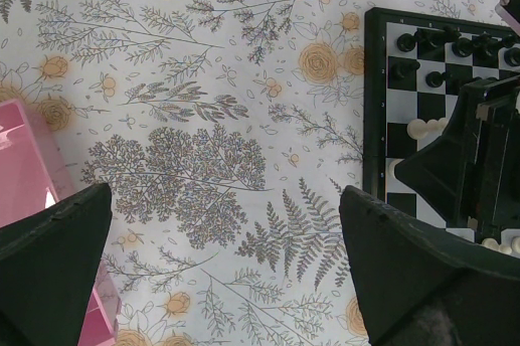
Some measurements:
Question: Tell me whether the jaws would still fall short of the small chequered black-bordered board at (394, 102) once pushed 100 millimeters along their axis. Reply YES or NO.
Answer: YES

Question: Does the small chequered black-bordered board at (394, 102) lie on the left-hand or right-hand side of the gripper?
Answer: Looks like right.

